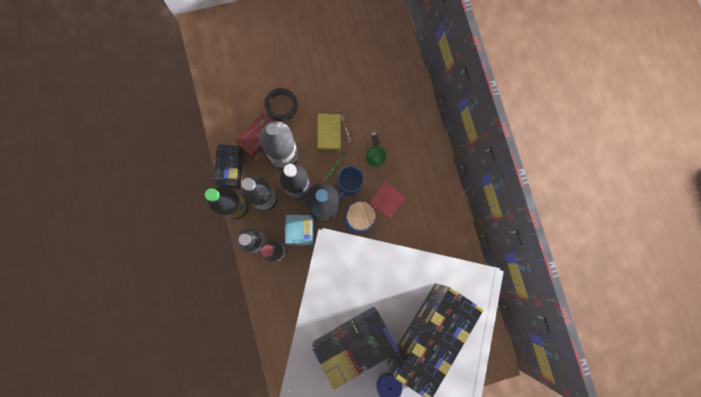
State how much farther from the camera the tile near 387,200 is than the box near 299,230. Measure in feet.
0.7 ft
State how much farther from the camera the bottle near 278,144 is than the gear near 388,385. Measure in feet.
1.4 ft
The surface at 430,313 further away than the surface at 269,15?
No
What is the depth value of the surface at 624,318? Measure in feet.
6.9 ft
